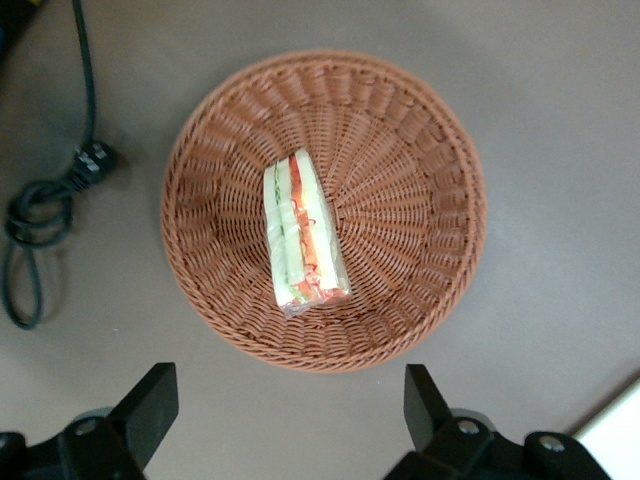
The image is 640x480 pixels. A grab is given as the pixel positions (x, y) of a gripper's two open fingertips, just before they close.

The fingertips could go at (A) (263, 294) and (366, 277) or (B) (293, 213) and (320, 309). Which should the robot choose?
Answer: A

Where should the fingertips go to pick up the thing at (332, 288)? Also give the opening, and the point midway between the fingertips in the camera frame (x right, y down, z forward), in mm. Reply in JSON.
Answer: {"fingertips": [[257, 271], [357, 252]], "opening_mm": 83, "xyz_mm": [-13, 14, 316]}

